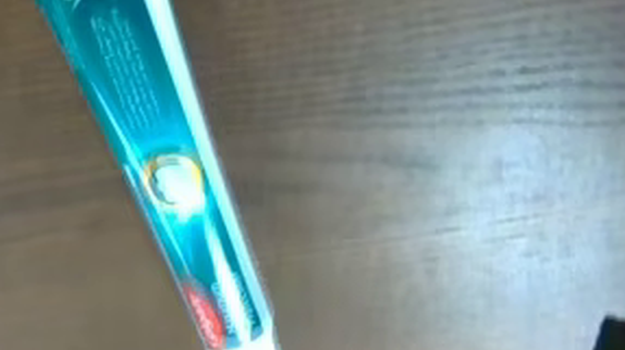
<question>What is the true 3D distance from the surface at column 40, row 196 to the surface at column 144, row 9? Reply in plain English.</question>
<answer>Straight-line distance, the surface at column 40, row 196 to the surface at column 144, row 9: 69 mm.</answer>
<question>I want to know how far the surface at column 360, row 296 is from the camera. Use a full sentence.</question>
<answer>The camera is separated from the surface at column 360, row 296 by 226 mm.</answer>
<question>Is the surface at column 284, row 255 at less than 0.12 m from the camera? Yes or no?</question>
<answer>No</answer>
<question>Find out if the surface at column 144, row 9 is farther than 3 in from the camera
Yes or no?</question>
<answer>Yes</answer>
